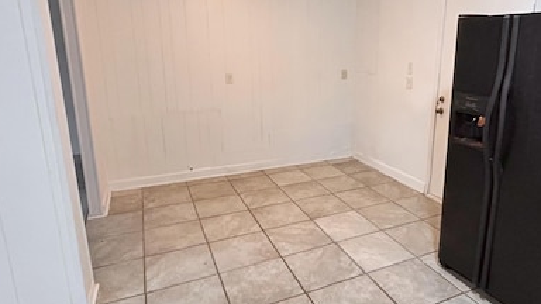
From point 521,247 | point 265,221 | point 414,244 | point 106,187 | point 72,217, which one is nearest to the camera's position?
point 521,247

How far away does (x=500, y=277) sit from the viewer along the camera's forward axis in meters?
1.97

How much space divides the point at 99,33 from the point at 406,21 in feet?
9.86

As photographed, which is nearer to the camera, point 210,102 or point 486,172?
point 486,172

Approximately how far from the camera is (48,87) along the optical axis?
200cm

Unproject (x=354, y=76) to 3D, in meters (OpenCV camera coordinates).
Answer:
(1.12, -0.99, 4.71)

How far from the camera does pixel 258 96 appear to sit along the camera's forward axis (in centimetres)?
443

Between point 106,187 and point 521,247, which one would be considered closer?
point 521,247

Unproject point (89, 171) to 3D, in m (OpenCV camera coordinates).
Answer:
(-1.49, 0.15, 3.48)

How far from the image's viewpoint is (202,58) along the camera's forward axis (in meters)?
4.12

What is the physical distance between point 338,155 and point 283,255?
2.46 metres

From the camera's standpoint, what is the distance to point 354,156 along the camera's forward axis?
4.97 metres

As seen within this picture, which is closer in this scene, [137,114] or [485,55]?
[485,55]

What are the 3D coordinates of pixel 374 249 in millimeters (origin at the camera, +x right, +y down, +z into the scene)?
(795, 737, 2739)

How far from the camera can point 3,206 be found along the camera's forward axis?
208cm

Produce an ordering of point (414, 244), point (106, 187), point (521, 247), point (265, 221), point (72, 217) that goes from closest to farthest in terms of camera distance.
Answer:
point (521, 247) < point (72, 217) < point (414, 244) < point (265, 221) < point (106, 187)

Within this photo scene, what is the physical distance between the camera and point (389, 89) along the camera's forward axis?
4.06m

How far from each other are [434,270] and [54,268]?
2.27m

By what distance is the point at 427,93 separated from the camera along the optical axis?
3.46 metres

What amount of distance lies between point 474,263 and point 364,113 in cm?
277

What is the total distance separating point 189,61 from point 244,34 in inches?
26.1

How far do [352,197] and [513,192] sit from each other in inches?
76.4

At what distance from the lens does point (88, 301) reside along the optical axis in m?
2.35
